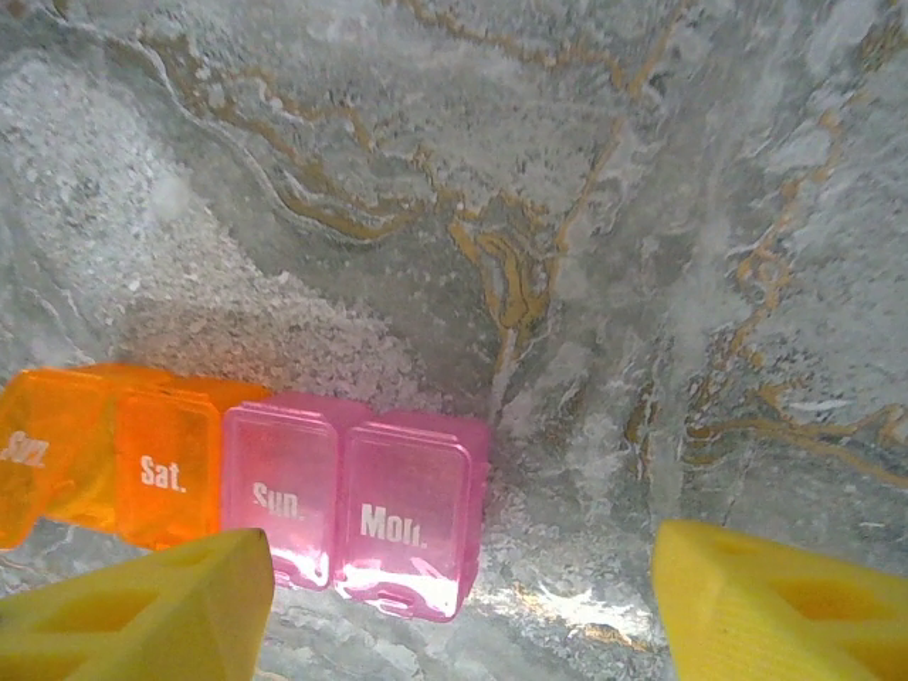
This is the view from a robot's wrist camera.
### How long is a straight line from the fingertips to the cap located at [285, 439]? Report lengths in inches. Roughly is fine.
About 2 inches straight-line.

